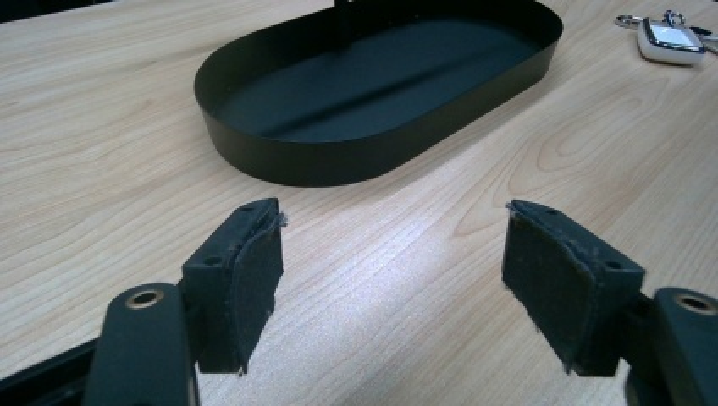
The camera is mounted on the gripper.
Please compare the spot at pixel 12,251 and the spot at pixel 463,54 and say which is nearer to the camera. spot at pixel 12,251
Let me check the distance from the spot at pixel 388,288 to the tray located at 339,159. (Unit: inches) Leave out the unit. 2.8
Can you tell how far the tray located at 339,159 is from the camera in inches? Leave out the unit. 7.5
Depth estimate for the spot at pixel 160,188, please. (Unit: inches) Leave out the unit. 7.9
How far do you reckon the spot at pixel 44,263 is from the spot at pixel 630,127 in inches? Leave out the unit. 13.4
distance the spot at pixel 478,335 and the spot at pixel 12,251
(Unit: inches) Leave out the unit. 8.4
